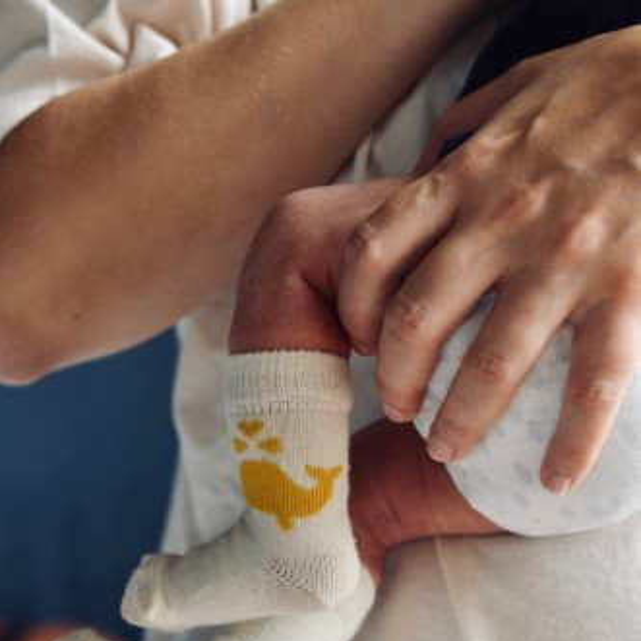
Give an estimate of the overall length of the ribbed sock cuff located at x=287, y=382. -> 4.3 cm
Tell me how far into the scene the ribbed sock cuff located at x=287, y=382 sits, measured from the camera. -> 70.8 cm
